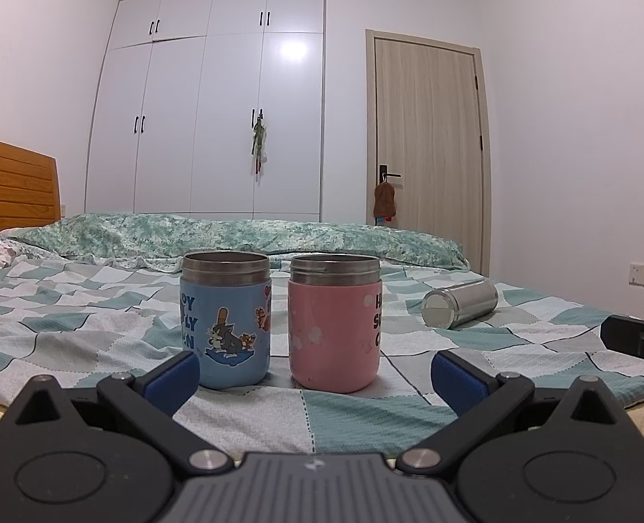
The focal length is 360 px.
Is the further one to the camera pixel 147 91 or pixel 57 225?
pixel 147 91

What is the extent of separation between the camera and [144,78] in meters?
2.130

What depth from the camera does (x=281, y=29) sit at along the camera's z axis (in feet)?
7.111

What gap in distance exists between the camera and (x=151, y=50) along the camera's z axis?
83.26 inches

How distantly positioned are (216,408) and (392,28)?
2.737 m

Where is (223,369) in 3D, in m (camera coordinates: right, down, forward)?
(-0.078, 0.086, 0.274)

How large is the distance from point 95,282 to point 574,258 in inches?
78.45

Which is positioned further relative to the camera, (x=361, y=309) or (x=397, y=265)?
(x=397, y=265)

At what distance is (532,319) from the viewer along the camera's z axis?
1.613 ft

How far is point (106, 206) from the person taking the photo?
7.147 feet

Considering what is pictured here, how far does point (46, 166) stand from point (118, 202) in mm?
624

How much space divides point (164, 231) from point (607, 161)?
191.5 centimetres

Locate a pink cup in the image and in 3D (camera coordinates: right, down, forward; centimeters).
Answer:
(335, 323), at (1.1, 4.7, 27.6)

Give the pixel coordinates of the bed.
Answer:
(75, 310)

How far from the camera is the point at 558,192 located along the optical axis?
64.78 inches

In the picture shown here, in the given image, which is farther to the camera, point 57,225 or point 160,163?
point 160,163

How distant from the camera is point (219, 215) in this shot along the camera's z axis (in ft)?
7.316

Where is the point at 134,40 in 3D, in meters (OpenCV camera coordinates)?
(-1.405, -1.671, 2.097)

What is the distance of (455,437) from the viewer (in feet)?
0.219

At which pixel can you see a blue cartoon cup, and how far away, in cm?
(226, 327), 27.0 cm
